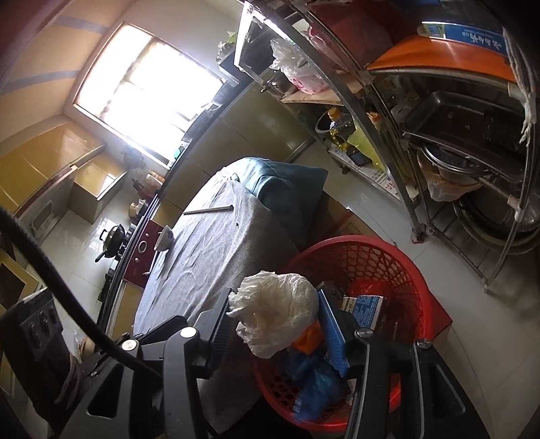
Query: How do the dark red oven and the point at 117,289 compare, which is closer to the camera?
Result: no dark red oven in this image
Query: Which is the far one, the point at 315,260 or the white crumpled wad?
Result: the point at 315,260
